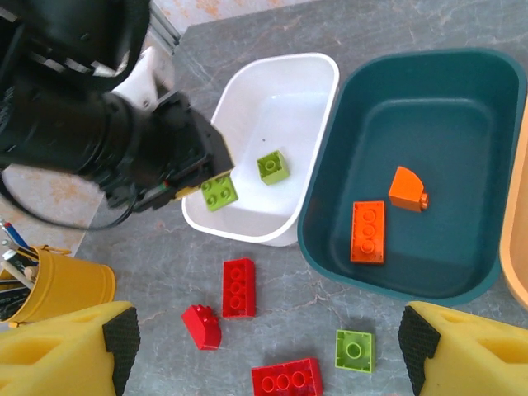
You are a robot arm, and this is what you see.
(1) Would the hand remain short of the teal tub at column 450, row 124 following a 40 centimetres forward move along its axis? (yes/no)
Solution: No.
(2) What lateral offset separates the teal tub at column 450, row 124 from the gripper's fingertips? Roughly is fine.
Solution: 20 centimetres right.
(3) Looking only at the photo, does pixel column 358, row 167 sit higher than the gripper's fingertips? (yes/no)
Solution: Yes.
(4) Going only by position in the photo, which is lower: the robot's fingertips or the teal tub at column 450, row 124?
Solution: The robot's fingertips.
